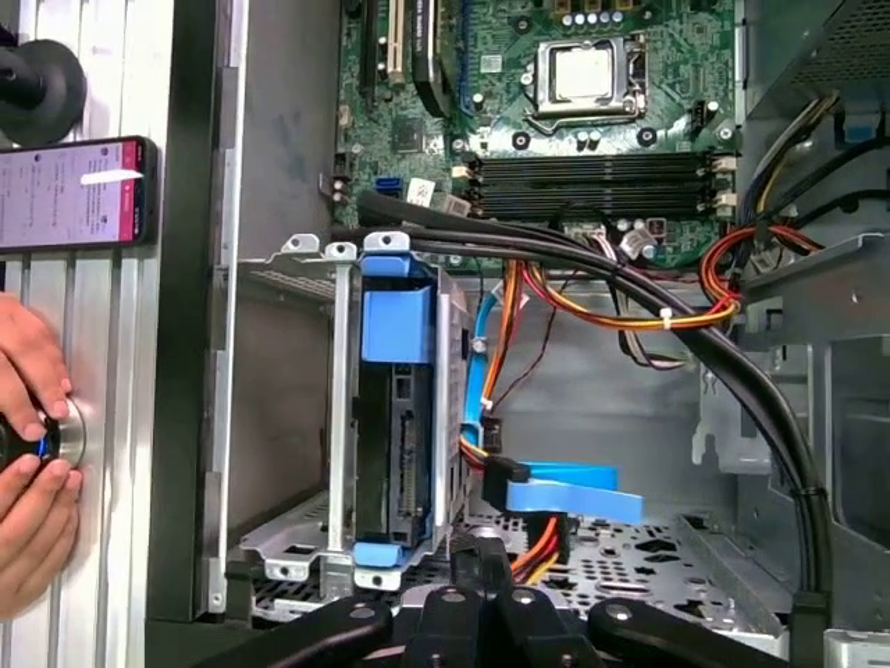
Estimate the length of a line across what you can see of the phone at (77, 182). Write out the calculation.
Real span ≈ 7.9 cm
Endpoints: (75, 142), (81, 248)
Span in pixels = √((81 - 75)² + (248 - 142)²) = 106 px
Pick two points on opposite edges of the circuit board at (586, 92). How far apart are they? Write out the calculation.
Real span ≈ 24.4 cm
Endpoints: (340, 103), (733, 86)
Span in pixels = √((733 - 340)² + (103 - 86)²) = 393 px
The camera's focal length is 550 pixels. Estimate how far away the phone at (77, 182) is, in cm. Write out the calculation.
Distance from the camera = focal length × real span / span in pixels = 550 × 7.9 / 106 = 41.0 cm
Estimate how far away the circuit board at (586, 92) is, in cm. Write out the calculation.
Distance from the camera = focal length × real span / span in pixels = 550 × 24.4 / 393 = 34.1 cm
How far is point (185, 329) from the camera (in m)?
0.20
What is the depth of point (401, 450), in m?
0.21
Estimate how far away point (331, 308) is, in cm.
36.7
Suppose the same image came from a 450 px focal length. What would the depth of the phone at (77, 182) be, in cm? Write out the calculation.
Distance from the camera = focal length × real span / span in pixels = 450 × 7.9 / 106 = 33.5 cm
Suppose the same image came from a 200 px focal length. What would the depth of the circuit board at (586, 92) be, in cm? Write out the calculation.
Distance from the camera = focal length × real span / span in pixels = 200 × 24.4 / 393 = 12.4 cm
